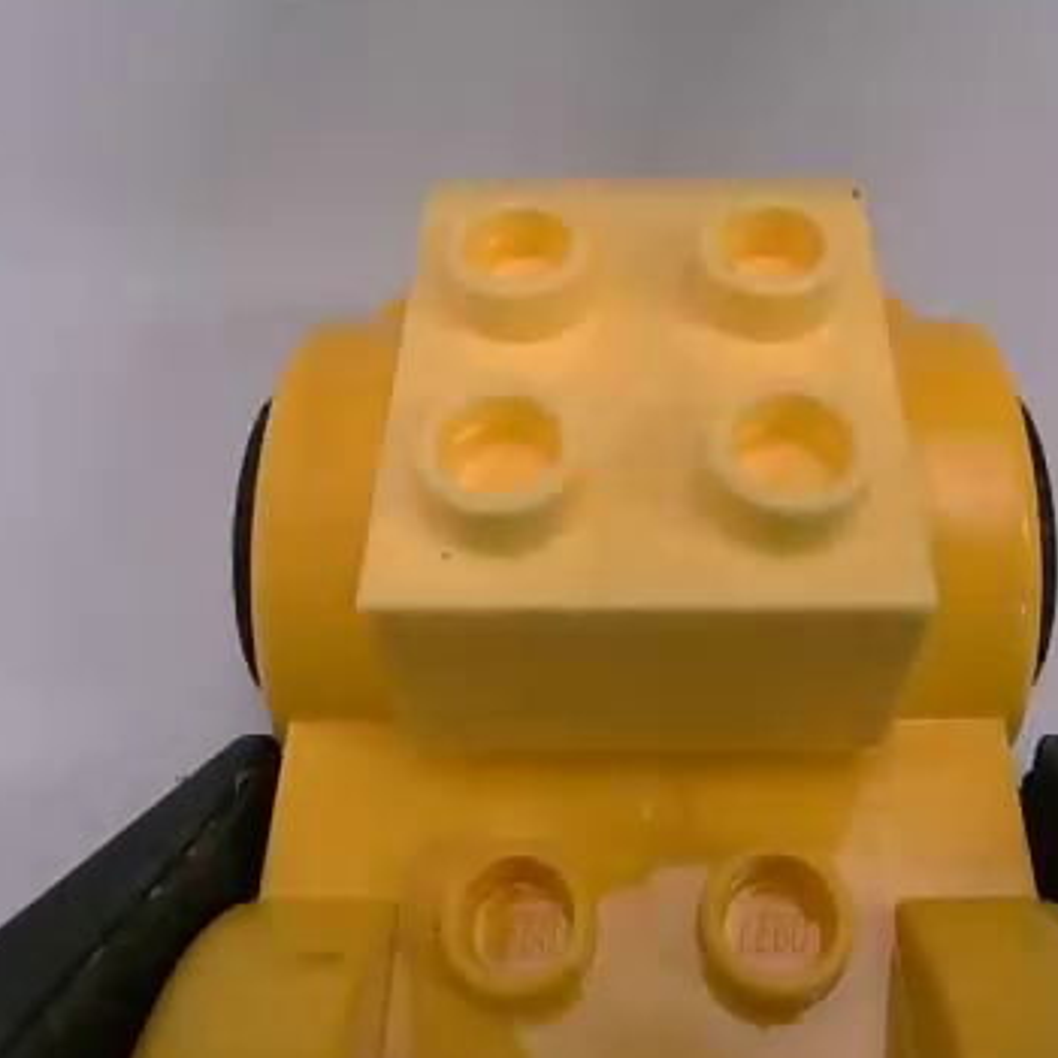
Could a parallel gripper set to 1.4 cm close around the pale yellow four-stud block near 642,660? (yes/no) No
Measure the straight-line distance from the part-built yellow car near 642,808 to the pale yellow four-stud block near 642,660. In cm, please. Roughly 1.6 cm
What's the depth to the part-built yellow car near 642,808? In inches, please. Roughly 3.1 in
